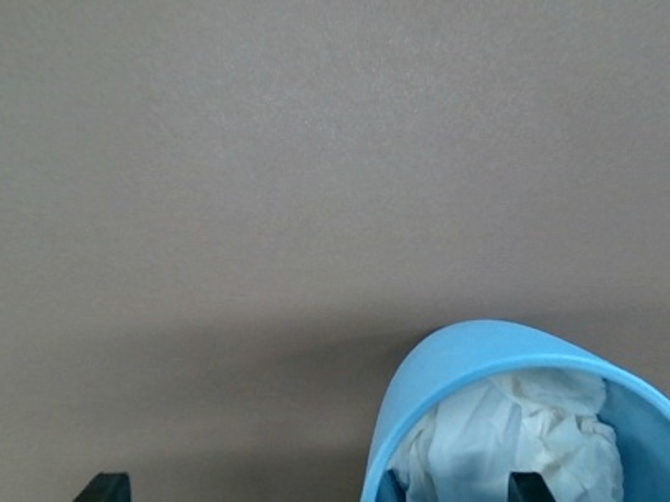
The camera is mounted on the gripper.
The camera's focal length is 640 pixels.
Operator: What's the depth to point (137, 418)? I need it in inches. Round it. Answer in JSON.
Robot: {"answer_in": 10}
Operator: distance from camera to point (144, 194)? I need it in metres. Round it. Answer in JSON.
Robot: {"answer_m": 0.24}
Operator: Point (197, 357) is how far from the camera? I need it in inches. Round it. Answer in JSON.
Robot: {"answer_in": 9}
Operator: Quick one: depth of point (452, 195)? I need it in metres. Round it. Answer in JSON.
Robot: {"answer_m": 0.23}
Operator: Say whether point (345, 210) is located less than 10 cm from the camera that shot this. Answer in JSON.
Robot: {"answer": false}
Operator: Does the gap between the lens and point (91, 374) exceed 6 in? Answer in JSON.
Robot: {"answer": true}
